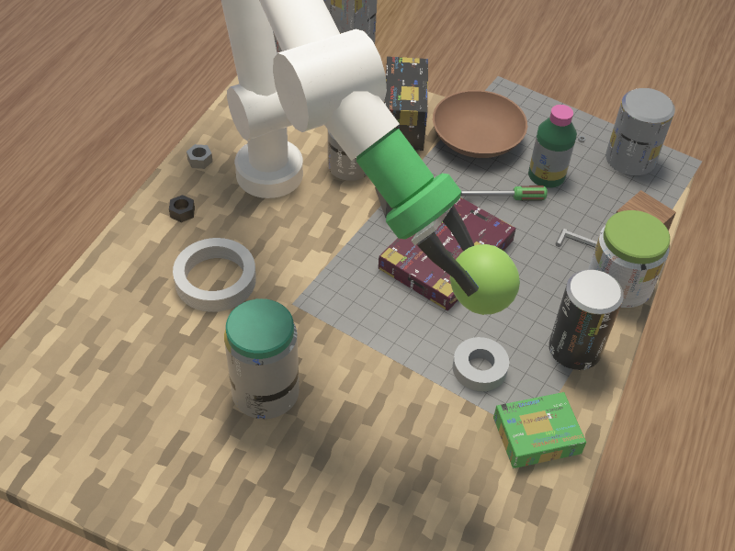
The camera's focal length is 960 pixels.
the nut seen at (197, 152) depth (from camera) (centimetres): 140
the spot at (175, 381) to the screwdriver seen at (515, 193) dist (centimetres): 54
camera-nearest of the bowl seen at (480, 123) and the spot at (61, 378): spot at (61, 378)
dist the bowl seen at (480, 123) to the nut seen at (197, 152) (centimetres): 43
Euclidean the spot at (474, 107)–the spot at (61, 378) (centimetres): 73
